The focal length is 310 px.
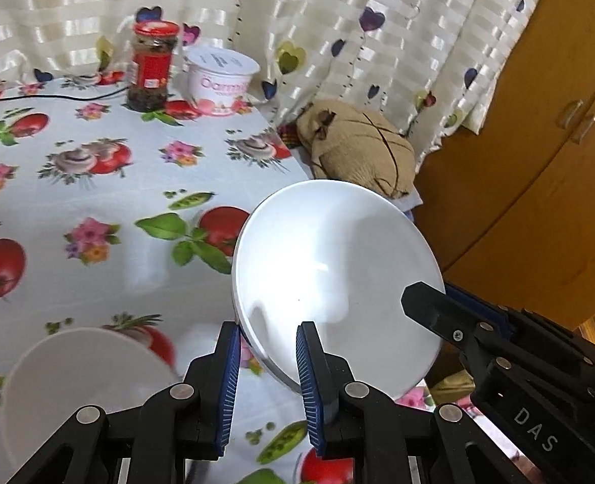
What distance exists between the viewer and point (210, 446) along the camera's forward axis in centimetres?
6.0

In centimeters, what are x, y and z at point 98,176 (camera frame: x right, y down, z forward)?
(-22.1, -7.6, 29.3)

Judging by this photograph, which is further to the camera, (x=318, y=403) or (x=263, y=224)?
(x=263, y=224)

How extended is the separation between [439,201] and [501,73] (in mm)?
459

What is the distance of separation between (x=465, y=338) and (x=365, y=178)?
1.700 ft

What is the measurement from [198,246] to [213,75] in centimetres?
26.1

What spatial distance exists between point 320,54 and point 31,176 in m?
0.556

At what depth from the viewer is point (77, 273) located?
22.0cm

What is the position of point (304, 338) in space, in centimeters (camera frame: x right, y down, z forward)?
(0.3, 3.4, 10.6)

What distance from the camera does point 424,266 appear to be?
16.9cm

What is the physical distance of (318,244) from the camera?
0.176 m

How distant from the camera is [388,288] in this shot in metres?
0.176

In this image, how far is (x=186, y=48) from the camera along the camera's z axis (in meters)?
0.469

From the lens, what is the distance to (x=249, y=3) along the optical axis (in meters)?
0.422

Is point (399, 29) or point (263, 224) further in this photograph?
point (399, 29)

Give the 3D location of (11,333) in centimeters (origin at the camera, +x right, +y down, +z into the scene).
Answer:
(-22.7, 7.2, 16.2)

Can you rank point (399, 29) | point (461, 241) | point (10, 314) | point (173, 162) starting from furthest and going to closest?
point (461, 241) → point (399, 29) → point (173, 162) → point (10, 314)

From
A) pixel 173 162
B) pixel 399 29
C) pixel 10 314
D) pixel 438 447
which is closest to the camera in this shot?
pixel 438 447

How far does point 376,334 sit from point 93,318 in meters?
0.212

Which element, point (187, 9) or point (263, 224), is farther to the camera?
point (187, 9)

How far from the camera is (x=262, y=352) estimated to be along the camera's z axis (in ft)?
0.387

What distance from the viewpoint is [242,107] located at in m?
0.492

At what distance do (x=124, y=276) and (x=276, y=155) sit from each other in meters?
0.271
